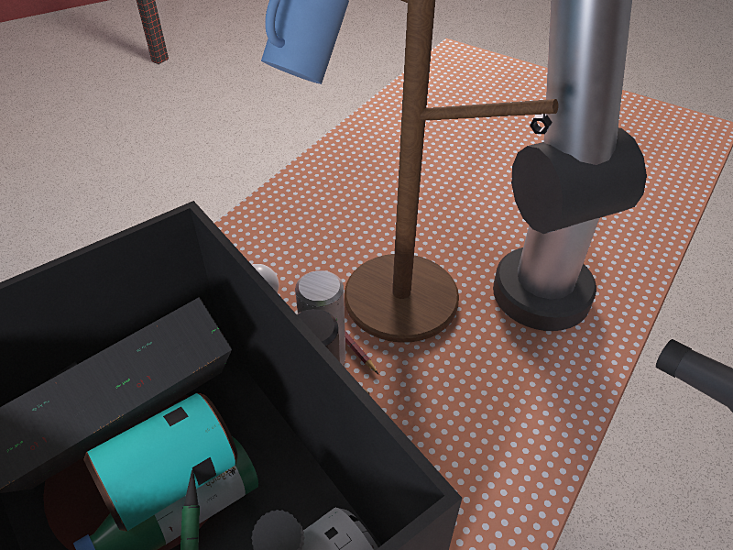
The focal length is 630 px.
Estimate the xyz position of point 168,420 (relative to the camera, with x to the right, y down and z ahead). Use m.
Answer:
(-0.170, 0.124, 0.541)

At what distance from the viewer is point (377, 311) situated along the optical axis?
2.693 ft

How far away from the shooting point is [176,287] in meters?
0.696

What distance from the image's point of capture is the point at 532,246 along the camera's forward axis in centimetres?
77.4

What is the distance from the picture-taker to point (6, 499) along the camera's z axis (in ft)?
2.146

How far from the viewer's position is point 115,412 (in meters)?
0.547

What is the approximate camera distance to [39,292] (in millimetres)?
592

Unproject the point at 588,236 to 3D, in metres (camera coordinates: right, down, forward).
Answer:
(0.261, -0.045, 0.742)

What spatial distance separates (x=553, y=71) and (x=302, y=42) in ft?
0.865

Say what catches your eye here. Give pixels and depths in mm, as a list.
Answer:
- can [161, 460]: 520 mm
- box [107, 395]: 549 mm

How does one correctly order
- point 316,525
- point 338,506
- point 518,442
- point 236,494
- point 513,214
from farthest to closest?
point 513,214 > point 518,442 > point 338,506 > point 236,494 > point 316,525

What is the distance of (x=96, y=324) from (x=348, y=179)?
1.644 ft

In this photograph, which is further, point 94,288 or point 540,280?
point 540,280

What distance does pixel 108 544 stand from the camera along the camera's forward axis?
0.549m

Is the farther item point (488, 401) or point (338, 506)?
point (488, 401)

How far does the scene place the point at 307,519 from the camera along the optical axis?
2.104ft

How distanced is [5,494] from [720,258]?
2.240m

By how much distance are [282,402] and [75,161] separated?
224.1cm
